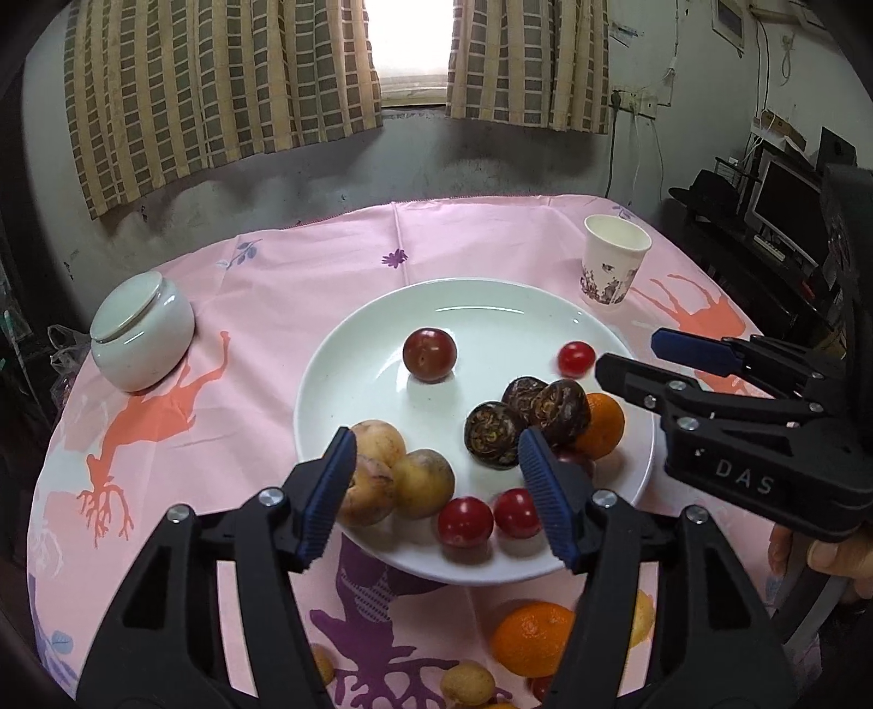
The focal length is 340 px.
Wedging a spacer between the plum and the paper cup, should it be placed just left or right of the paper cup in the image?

left

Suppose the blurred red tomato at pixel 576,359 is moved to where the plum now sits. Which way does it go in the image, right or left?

left

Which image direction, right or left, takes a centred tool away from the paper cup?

left

